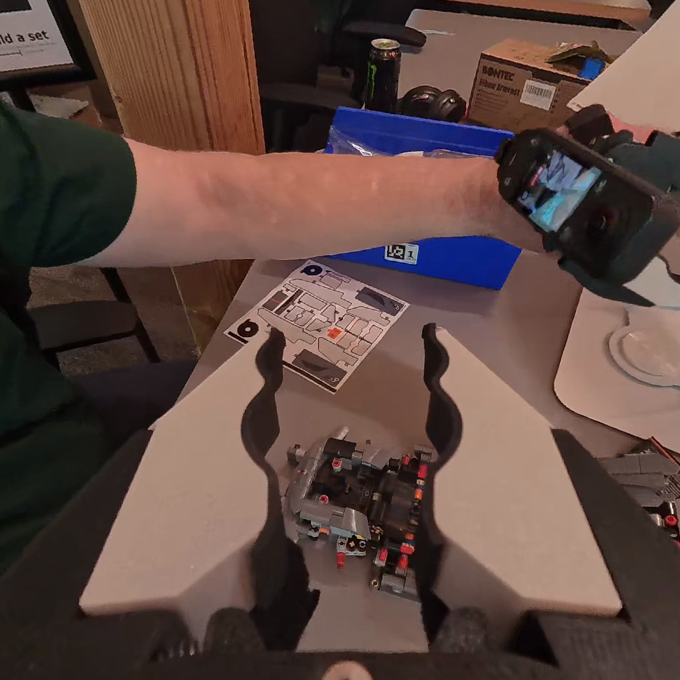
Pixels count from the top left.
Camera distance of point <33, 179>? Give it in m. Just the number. 0.357
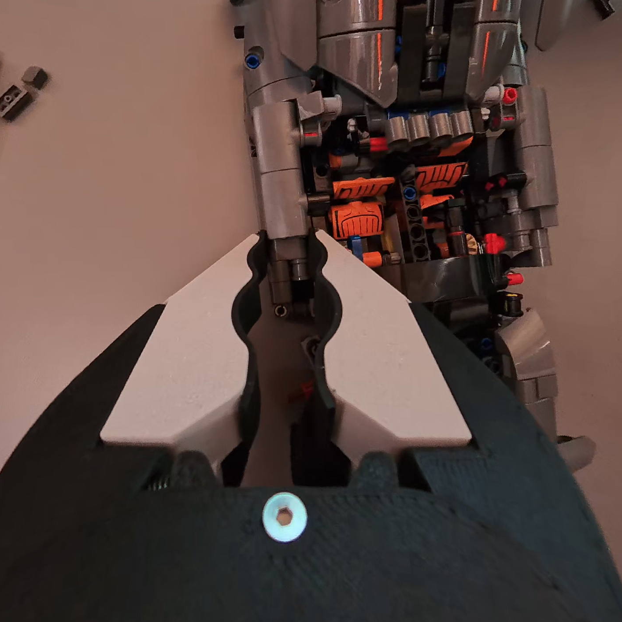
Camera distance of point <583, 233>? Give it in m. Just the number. 0.200
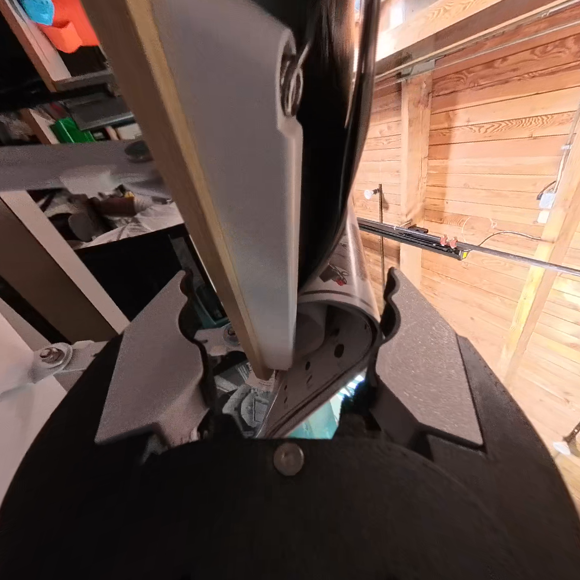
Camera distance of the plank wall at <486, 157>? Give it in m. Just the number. 2.079
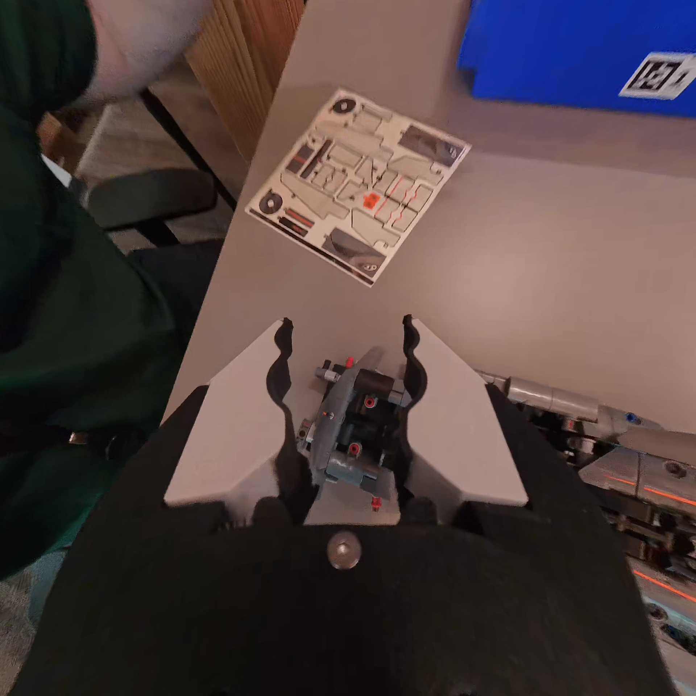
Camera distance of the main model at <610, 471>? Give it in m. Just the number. 0.150
